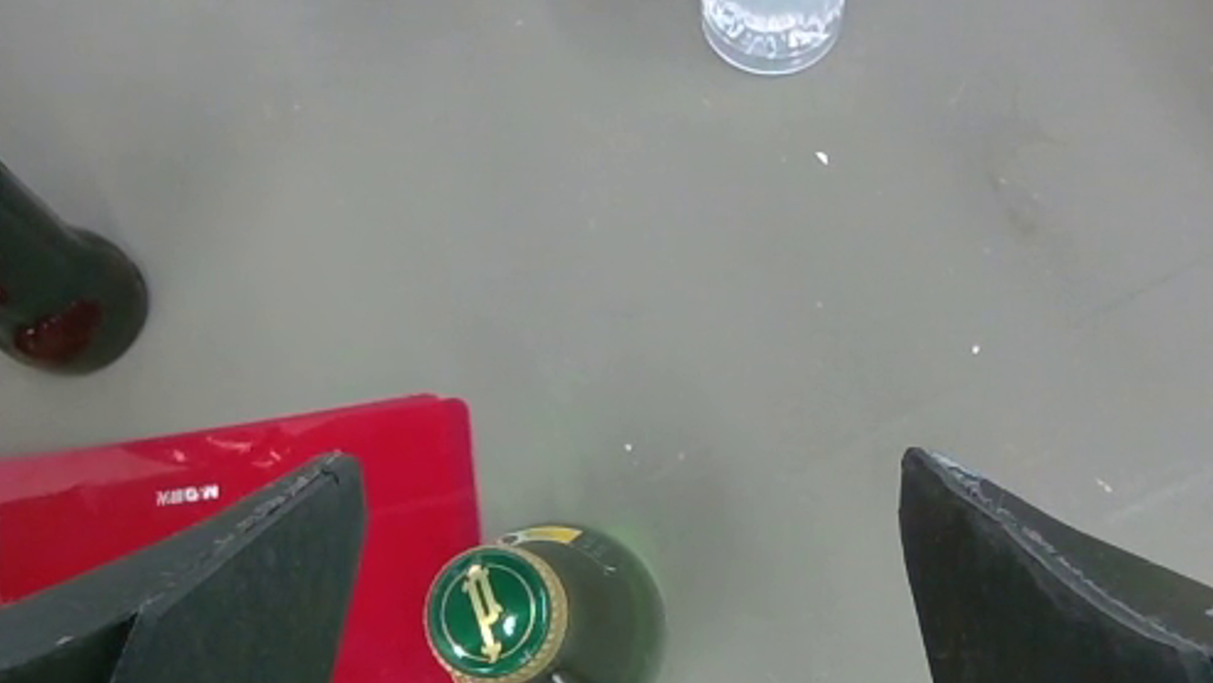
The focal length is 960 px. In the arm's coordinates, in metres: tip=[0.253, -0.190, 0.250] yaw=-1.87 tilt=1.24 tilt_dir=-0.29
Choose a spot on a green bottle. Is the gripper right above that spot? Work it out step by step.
Green bottle: at (546, 617)
Going straight down, the gripper lands at: (654, 620)
Gap right in the image ≈ -0.018 m
Gap up in the image ≈ -0.016 m
Image right, in the arm's axes = (cos(yaw), sin(yaw)) = (cos(-1.87), sin(-1.87)) = (-0.295, -0.956)
Image up, in the arm's axes = (-sin(yaw), cos(yaw)) = (0.956, -0.295)
Move = gap right * image right + gap up * image up = -0.018 * (-0.295, -0.956) + (-0.016) * (0.956, -0.295) = (-0.010, 0.022) m
Goal = tip + move = (0.253, -0.190) + (-0.010, 0.022) = (0.243, -0.168) m
Length of the move = sqrt((-0.010)^2 + 0.022^2) = 0.024 m
Lined up (within 0.02 m)? 0.024 >= 0.02, so no
